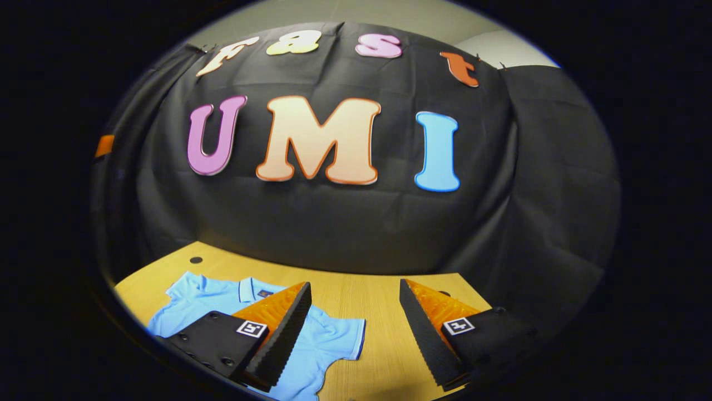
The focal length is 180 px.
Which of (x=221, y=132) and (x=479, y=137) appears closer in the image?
(x=221, y=132)

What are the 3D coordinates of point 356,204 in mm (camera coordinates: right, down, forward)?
(0, -2, 504)

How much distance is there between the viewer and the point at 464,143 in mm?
512

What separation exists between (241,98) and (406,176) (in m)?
0.600

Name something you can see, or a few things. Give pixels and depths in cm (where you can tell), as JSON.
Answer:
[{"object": "table", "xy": [378, 301], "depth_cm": 41.3}, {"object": "shirt", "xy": [329, 339]}, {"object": "wall", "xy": [545, 167]}]

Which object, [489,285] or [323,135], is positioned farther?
[489,285]

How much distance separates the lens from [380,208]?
20.08 inches

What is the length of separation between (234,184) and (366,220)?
1.427 ft

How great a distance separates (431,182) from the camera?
50.7 centimetres

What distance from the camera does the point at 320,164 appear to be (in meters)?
0.473

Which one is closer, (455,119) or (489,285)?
(455,119)

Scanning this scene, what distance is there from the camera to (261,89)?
41.0cm

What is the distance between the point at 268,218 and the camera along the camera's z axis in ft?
1.646

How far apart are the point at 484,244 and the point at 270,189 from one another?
83.8cm

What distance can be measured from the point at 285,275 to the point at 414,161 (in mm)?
564

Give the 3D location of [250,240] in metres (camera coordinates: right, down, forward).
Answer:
(-0.363, 0.137, 0.521)

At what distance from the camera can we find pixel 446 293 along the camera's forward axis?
43.7cm

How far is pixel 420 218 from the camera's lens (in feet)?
1.727
